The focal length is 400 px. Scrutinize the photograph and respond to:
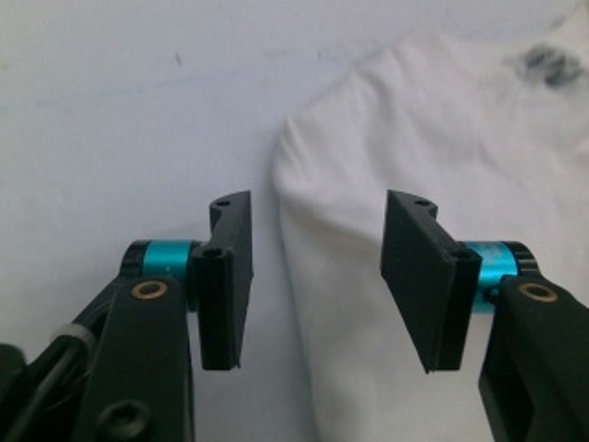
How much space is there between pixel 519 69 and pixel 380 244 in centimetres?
16.5

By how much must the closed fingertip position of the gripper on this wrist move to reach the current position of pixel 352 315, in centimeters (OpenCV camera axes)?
(1.1, 2.8, 1.5)

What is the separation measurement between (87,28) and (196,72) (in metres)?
0.045

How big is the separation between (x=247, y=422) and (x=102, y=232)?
67 mm

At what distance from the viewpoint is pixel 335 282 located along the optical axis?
131mm

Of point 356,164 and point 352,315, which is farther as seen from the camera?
point 356,164

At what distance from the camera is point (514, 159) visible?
0.189m

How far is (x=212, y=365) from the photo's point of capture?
8.0cm

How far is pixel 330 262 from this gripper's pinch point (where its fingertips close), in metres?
0.026

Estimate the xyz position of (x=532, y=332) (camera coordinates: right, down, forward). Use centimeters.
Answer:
(3.7, 1.7, 6.2)

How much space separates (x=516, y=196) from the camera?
177mm

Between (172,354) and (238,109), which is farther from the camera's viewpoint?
(238,109)

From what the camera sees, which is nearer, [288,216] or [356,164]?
[288,216]

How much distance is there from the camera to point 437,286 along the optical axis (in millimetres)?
80

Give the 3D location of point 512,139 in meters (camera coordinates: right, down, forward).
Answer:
(0.106, -0.040, 0.196)

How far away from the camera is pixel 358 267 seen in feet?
0.446

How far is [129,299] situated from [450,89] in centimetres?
18.8

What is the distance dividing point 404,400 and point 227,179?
90 millimetres

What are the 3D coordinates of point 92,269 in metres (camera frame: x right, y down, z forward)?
(-0.057, 0.014, 0.111)

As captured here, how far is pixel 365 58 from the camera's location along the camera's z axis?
193 mm

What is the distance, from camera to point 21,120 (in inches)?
4.94

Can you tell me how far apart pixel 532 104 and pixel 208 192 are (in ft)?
0.608

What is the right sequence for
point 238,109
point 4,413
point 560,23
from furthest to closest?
point 560,23
point 238,109
point 4,413

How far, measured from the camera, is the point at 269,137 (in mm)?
152

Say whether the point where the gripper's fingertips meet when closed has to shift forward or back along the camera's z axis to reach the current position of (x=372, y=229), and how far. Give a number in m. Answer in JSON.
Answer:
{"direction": "forward", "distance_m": 0.032}

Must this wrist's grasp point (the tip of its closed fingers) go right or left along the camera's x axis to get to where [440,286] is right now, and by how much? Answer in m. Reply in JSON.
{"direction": "right", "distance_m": 0.022}

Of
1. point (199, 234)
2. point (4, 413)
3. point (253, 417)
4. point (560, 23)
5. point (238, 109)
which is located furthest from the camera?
point (560, 23)
